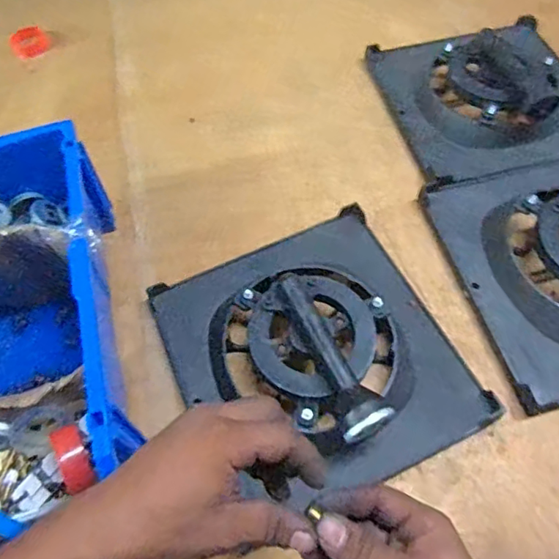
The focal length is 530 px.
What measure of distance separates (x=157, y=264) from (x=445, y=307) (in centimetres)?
35.9

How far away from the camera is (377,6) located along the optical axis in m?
0.954

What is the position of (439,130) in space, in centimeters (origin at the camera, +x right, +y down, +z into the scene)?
(23.3, -22.2, 76.8)

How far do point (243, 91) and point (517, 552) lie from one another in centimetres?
68.6

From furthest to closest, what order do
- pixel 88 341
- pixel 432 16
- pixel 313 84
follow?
pixel 432 16
pixel 313 84
pixel 88 341

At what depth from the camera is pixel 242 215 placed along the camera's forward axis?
726 mm

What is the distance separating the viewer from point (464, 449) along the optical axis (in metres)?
0.583

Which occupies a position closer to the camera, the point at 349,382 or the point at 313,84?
the point at 349,382

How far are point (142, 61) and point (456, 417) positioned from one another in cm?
73.3

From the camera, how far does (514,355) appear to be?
0.619 m

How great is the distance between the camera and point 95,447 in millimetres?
442

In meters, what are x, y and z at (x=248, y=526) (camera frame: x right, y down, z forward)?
(-0.019, 0.137, 0.330)

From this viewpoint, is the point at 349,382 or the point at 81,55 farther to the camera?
the point at 81,55

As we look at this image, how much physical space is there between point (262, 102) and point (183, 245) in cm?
28.4

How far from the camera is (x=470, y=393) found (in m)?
0.585

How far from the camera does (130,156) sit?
0.763 metres

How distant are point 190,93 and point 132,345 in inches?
16.99

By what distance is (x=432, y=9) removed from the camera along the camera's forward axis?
3.101 ft

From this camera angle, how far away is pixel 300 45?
2.932ft

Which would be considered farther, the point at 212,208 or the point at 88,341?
the point at 212,208

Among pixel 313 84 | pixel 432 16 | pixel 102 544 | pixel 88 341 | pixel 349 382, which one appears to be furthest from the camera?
pixel 432 16

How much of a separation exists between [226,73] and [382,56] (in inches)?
10.21

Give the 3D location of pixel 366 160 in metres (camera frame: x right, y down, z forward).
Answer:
(0.125, -0.176, 0.761)
